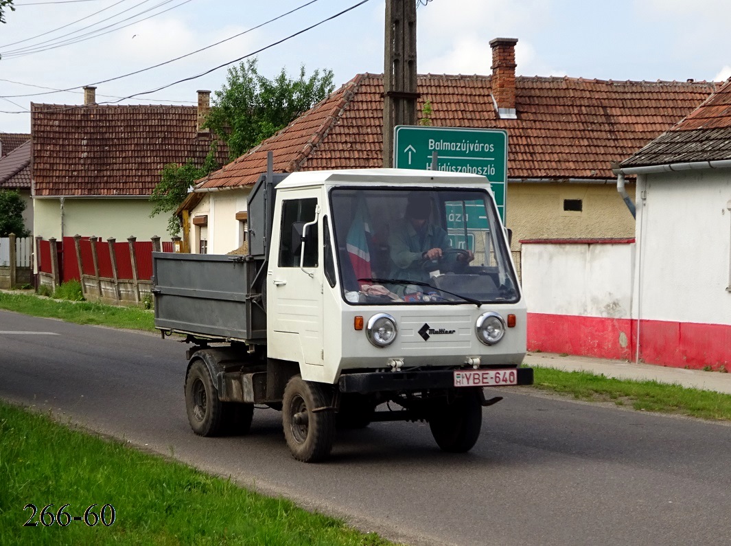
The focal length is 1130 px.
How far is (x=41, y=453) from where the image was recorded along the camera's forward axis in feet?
27.7

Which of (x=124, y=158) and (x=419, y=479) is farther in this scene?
(x=124, y=158)

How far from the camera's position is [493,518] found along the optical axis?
284 inches

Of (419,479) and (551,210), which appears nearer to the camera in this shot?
(419,479)

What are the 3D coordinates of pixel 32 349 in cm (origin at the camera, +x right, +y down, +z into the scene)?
(-568, 131, 1931)

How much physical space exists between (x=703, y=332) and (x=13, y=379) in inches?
397

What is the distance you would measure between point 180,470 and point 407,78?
941 cm

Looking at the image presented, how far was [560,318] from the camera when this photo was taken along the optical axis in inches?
785

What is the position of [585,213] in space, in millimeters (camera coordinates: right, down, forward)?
(5244, -1426, 27016)

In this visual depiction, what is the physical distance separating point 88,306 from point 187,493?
24439 mm

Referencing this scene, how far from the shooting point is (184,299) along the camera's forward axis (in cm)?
1099

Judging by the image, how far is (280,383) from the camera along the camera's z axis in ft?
32.6

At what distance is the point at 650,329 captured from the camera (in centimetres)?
1822

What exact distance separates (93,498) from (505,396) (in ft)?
26.1

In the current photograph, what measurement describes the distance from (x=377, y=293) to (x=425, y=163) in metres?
7.57

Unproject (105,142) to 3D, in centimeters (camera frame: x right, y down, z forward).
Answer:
(-1088, -546, 4734)

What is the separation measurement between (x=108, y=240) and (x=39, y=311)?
3.50 metres

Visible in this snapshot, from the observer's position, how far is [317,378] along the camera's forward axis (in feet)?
29.5

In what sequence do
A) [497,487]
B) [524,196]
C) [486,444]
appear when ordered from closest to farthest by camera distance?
[497,487], [486,444], [524,196]

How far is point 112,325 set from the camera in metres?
26.1

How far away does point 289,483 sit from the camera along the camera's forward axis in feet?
27.7

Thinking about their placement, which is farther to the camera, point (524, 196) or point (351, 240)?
point (524, 196)

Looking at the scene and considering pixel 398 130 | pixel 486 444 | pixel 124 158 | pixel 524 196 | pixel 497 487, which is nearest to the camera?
pixel 497 487
